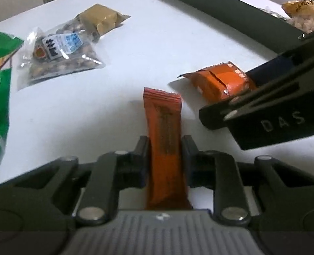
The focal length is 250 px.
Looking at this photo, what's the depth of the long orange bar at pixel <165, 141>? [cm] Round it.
The distance between the lens and the long orange bar at pixel <165, 141> is 16 cm.
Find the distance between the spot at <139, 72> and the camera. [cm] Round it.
The z-distance from the camera to the spot at <139, 72> is 24 cm.
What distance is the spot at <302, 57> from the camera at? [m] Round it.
The spot at <302, 57> sits 0.16 m from the camera.
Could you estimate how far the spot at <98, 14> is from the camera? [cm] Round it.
The estimated depth of the spot at <98, 14> from the camera is 28 cm.
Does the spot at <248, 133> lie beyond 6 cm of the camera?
Yes
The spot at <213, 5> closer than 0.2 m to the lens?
No
